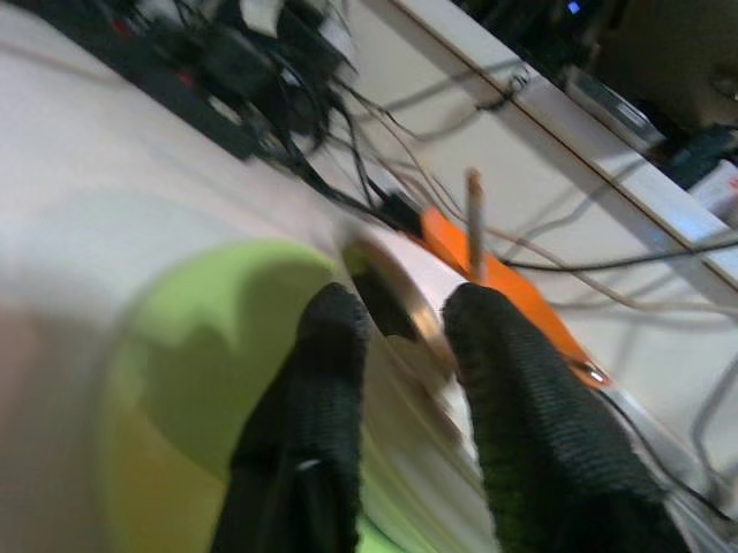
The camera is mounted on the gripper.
> Does the spot at <695, 151> lie farther from the camera than the spot at <245, 436>?
Yes.
> Figure out whether the spot at <175, 118> or the spot at <607, 372> is nearer the camera.
The spot at <175, 118>.
> Can you tell me which is farther away, the spot at <702, 264> or the spot at <337, 360>?
The spot at <702, 264>.
> Report the depth value at the spot at <509, 370>.
About 7.0cm.
> how far the spot at <509, 370> from the spot at <245, 436>
About 4.1cm.
> Can you measure the spot at <695, 151> to the spot at <175, 118>?
About 56.3cm.
